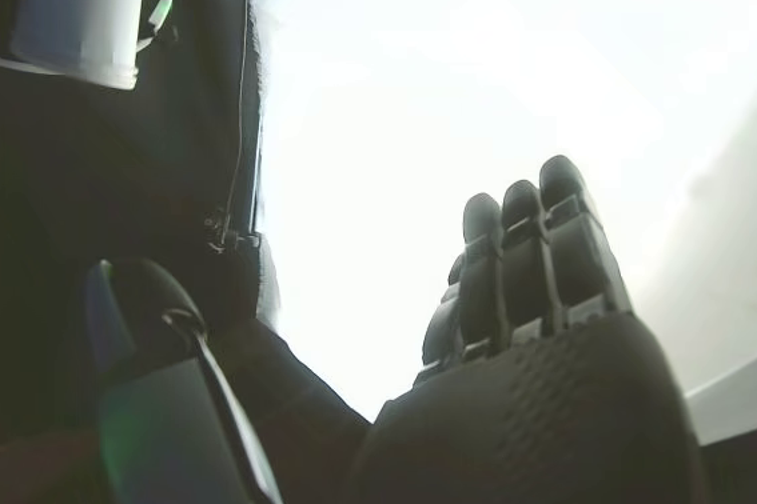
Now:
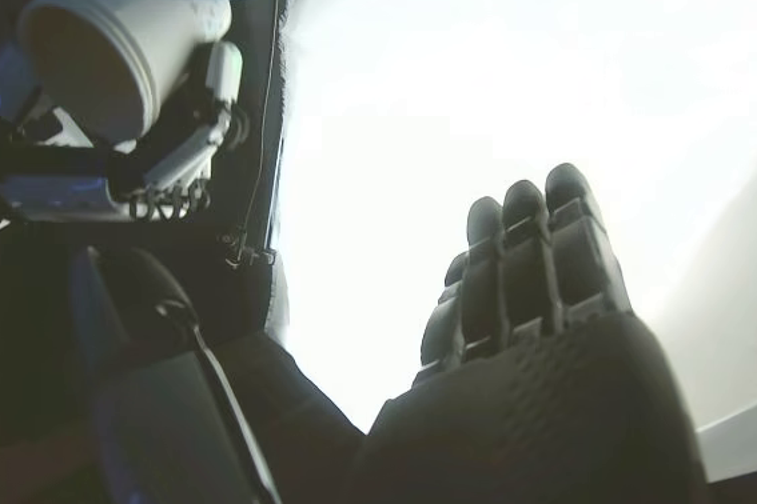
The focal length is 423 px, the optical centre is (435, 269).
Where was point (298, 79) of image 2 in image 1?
[272, 52]
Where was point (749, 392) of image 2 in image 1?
[741, 351]
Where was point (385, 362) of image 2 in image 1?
[376, 341]
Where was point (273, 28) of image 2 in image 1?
[244, 0]
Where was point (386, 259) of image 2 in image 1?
[371, 235]
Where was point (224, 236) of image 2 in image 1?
[207, 219]
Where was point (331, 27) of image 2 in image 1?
out of view
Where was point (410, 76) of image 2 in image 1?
[385, 41]
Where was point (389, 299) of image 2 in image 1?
[376, 276]
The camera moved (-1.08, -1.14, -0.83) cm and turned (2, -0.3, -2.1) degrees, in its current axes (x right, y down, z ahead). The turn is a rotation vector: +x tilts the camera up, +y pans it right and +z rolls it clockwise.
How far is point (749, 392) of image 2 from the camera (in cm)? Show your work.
Same point in image 1: (741, 351)
Lens distortion: too large to triangulate
Depth by eye ~ 24.5 cm
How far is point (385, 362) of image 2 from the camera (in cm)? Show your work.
Same point in image 1: (376, 341)
Lens distortion: small
With the camera's turn undone = (376, 341) rotated by (-2, 0.3, 2.1) degrees = (375, 354)
Disparity in x = 375 - 385 = -10 px
Pixels from centre = 375 - 435 = -60 px
Depth = (focal length * move right - pixels from centre * move ahead) / disparity = (423 * (-1.08) - (-60) * (-0.83)) / (-10) = (-456.84 - 49.8) / (-10) = -506.64 / (-10) = 50.7 cm
